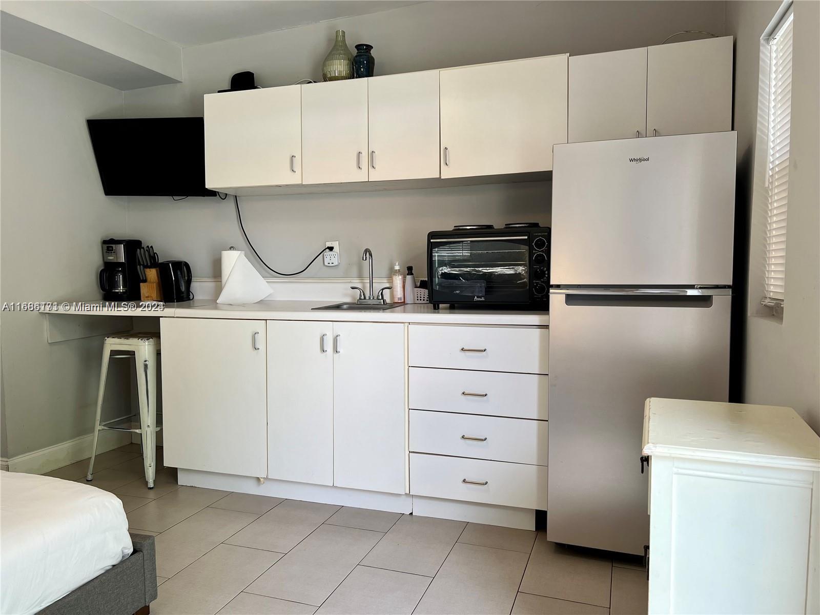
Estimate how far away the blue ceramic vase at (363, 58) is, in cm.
291.6
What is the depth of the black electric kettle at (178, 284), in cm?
343.6
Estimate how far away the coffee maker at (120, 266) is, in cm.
351.0
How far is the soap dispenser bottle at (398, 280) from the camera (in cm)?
304.5
